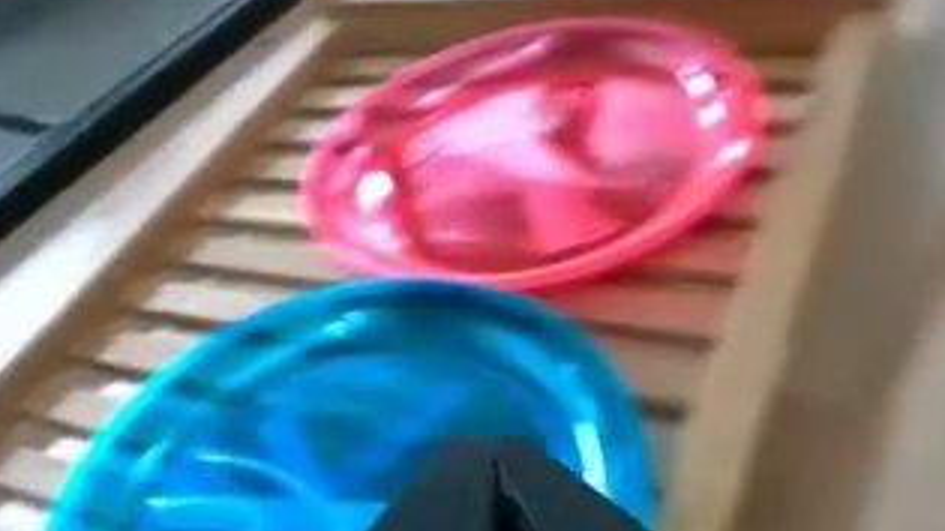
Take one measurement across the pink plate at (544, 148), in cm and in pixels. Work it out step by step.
Real size ≈ 16.4 cm
Edge pixels: (307, 202), (763, 111)
Size in pixels = √((763 - 307)² + (202 - 111)²) = 465 px
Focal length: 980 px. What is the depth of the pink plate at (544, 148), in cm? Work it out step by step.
Depth = focal length · real size / size in pixels = 980 · 16.4 / 465 = 34.6 cm
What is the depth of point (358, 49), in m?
0.481
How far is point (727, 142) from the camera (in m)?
0.325
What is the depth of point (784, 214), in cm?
31.3
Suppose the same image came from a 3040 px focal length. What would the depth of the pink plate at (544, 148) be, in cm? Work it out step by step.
Depth = focal length · real size / size in pixels = 3040 · 16.4 / 465 = 107.2 cm
